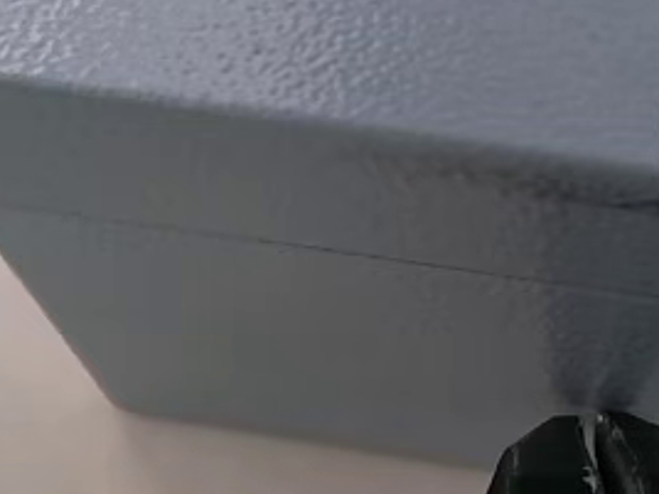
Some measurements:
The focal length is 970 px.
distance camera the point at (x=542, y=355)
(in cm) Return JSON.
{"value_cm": 8.6}

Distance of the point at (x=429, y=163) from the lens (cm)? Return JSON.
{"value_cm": 7.2}

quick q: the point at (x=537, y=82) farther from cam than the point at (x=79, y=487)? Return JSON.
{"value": false}

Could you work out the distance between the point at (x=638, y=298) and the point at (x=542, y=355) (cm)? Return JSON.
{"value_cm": 1.3}

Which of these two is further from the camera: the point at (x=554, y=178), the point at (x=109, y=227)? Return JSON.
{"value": "point at (x=109, y=227)"}

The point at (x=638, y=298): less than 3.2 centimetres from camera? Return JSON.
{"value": false}

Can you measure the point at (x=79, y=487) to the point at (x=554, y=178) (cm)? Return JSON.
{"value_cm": 7.8}

